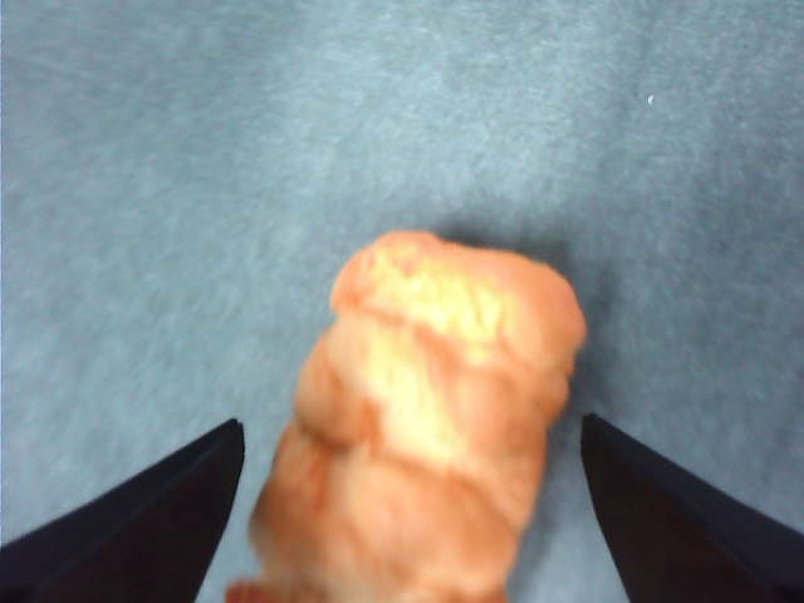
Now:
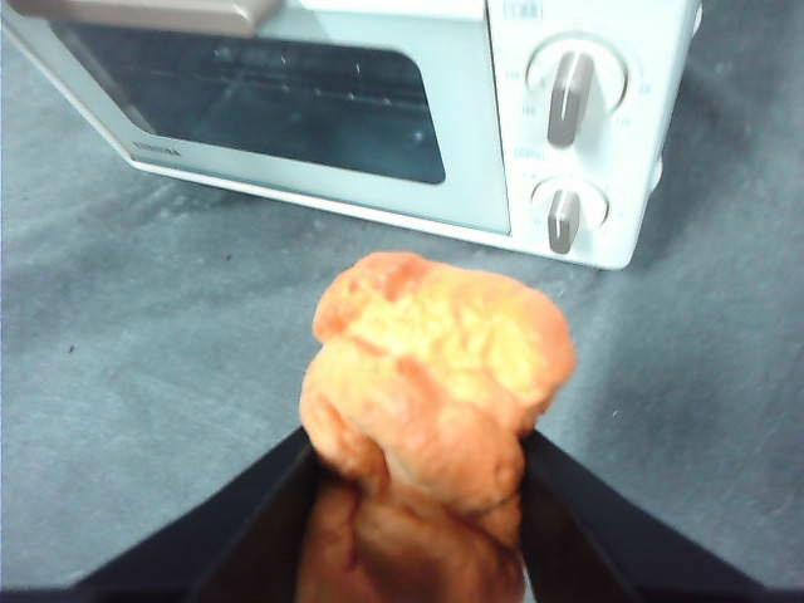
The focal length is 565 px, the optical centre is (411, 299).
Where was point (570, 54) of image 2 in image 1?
out of view
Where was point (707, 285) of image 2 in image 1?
out of view
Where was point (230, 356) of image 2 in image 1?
out of view
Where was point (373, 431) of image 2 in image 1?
moved
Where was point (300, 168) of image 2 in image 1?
out of view
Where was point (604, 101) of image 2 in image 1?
out of view
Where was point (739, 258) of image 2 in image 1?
out of view
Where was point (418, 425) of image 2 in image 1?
moved
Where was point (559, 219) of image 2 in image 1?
out of view
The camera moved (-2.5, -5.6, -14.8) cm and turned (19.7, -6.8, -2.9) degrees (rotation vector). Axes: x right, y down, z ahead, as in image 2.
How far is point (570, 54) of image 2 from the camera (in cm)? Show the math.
Same point in image 1: out of view, so can't triangulate
Estimated depth ≈ 19.8 cm
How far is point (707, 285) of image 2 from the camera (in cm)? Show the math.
Same point in image 1: out of view, so can't triangulate
Estimated depth ≈ 32.4 cm
